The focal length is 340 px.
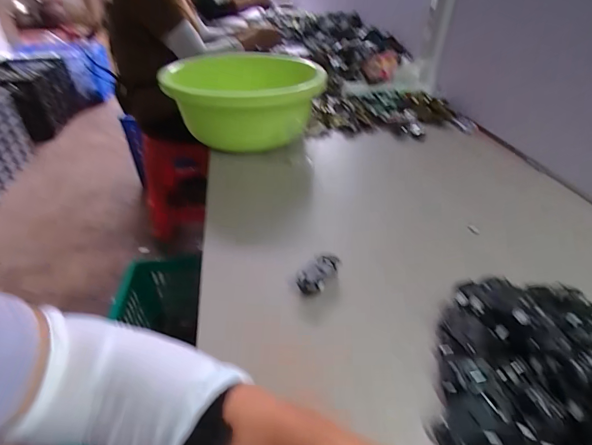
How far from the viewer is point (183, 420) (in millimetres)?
211

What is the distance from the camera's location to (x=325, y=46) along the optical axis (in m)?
1.26

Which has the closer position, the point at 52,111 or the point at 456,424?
the point at 456,424

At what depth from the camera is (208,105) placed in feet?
1.83

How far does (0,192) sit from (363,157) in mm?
2016

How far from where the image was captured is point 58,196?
1857 mm

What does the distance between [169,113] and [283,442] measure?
1130mm

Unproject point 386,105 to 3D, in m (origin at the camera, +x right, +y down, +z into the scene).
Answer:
(0.209, -0.271, 0.781)

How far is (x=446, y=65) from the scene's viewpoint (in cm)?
97.6

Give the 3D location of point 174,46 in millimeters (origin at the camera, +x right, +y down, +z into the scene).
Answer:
(-444, -646, 1239)

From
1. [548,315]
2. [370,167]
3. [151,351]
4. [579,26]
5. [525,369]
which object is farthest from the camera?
[579,26]

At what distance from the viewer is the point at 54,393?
0.21m

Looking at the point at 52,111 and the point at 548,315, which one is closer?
the point at 548,315

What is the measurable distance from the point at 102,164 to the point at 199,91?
187.6 cm

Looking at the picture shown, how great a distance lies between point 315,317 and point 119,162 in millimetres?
2145

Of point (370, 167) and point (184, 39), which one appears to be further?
point (184, 39)

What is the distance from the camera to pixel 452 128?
73.1 cm

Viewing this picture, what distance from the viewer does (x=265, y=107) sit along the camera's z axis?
1.810 feet

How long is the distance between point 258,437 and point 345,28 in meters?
1.24

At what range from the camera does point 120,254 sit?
1.54m

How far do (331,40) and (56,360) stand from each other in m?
1.28

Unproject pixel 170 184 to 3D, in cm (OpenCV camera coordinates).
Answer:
(-62.3, -18.7, 167.7)

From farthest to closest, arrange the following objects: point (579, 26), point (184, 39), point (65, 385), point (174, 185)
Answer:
point (174, 185) > point (184, 39) > point (579, 26) > point (65, 385)
